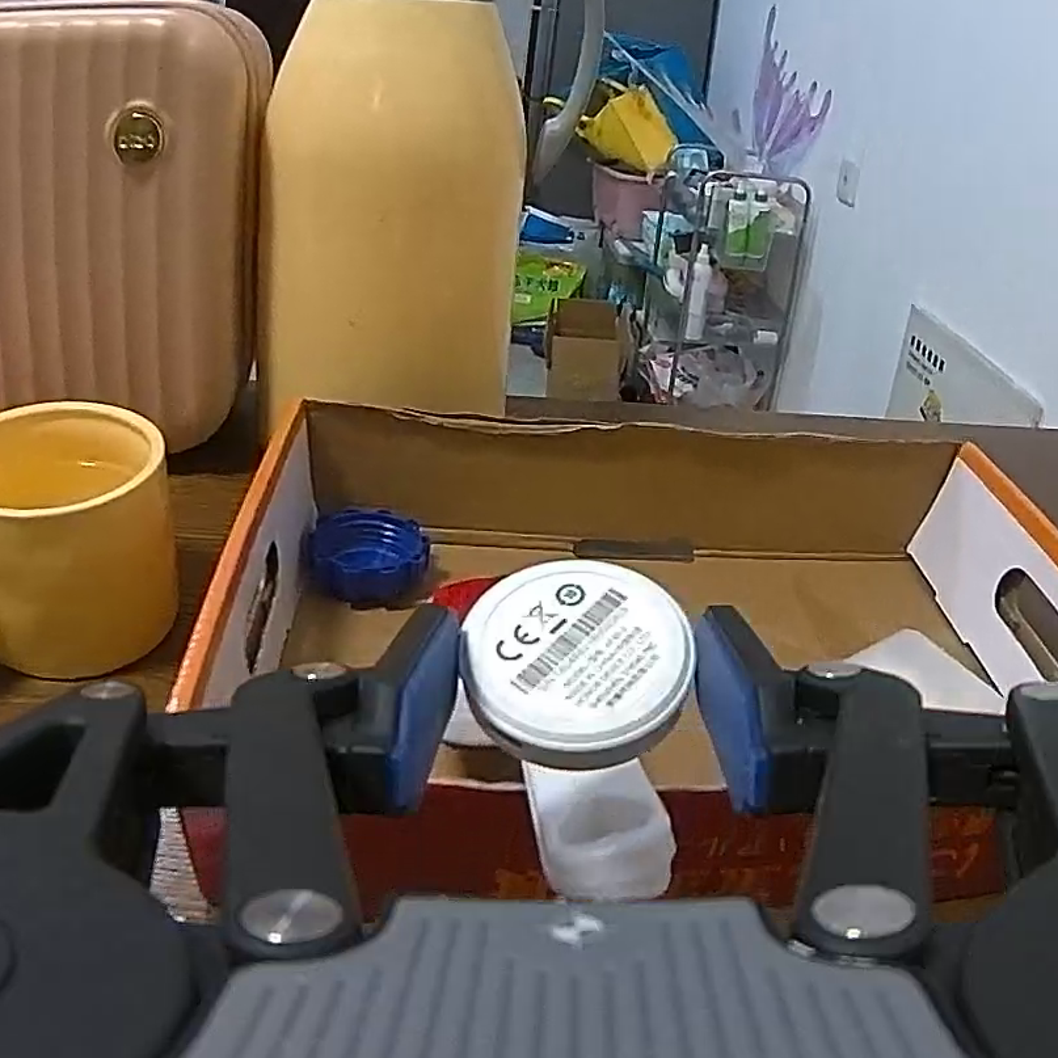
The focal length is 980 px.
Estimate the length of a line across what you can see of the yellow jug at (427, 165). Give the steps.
Physical span ≈ 13.9 cm
Edge pixels: (264, 139), (532, 182)
Span in pixels = √((532 - 264)² + (182 - 139)²) = 271 px
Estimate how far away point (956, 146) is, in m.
1.485
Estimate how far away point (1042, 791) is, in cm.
7.8
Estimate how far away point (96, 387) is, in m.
0.459
